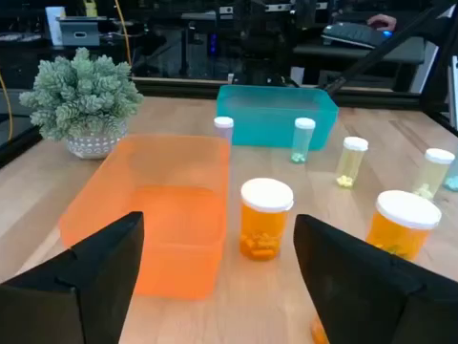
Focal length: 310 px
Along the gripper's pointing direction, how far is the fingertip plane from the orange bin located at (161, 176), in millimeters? The orange bin located at (161, 176): 273 millimeters.
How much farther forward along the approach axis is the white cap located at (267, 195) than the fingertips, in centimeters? 14.5 centimeters.
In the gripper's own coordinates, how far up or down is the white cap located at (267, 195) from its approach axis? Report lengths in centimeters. Move 5.0 centimeters down.
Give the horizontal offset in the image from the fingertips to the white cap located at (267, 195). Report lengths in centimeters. 5.3 centimeters right.
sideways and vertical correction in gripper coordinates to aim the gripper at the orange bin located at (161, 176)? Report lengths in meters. Move 0.050 meters left and 0.080 meters down.
